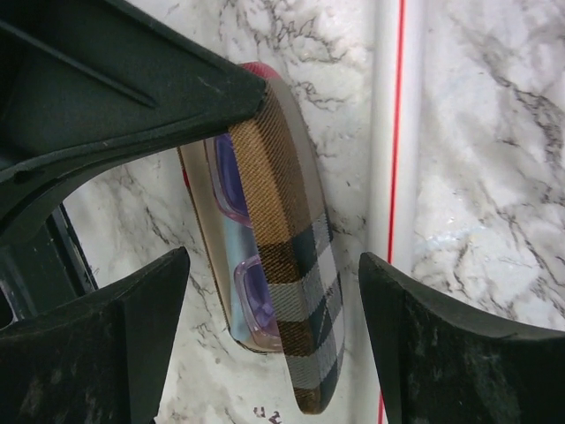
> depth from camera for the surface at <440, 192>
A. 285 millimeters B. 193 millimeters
B
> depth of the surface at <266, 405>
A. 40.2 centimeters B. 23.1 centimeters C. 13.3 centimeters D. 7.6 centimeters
B
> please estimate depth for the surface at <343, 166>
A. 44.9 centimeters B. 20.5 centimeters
B
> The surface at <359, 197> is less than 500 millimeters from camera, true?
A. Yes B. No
A
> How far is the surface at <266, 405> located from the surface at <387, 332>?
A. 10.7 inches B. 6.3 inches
B
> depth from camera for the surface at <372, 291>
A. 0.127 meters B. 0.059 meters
A
